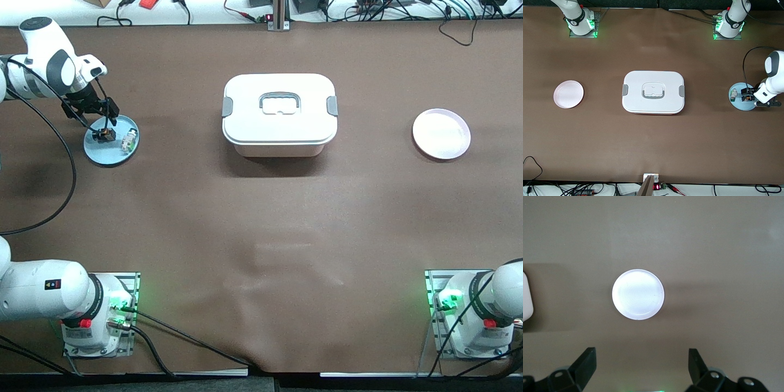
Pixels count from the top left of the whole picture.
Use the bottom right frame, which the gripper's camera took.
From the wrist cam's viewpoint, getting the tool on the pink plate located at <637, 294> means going up.
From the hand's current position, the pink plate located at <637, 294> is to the left.
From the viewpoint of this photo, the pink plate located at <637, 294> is 58 cm away.
